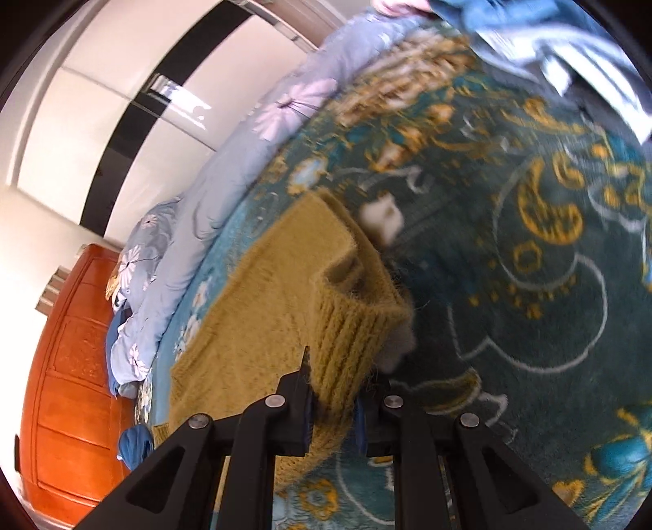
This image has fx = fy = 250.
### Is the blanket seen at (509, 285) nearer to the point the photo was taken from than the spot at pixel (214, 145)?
Yep.

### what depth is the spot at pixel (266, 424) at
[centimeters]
Somewhere near 6.7 centimeters.

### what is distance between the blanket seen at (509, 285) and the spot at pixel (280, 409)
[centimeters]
~12.0 centimeters

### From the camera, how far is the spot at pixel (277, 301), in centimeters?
I'd say 20.2 centimeters.

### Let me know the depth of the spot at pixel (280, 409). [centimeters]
Approximately 7.4 centimeters.

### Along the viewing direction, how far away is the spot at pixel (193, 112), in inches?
Roughly 46.5 inches.

